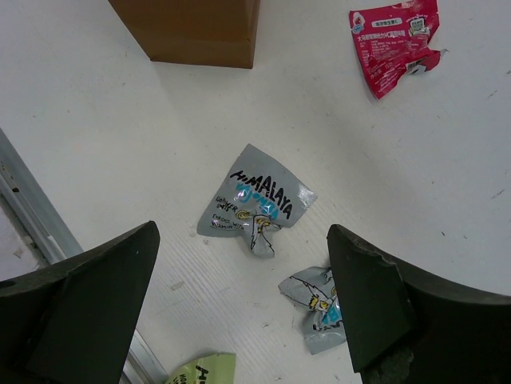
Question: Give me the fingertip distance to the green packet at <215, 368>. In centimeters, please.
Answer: 20.7 centimetres

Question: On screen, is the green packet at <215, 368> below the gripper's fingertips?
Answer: yes

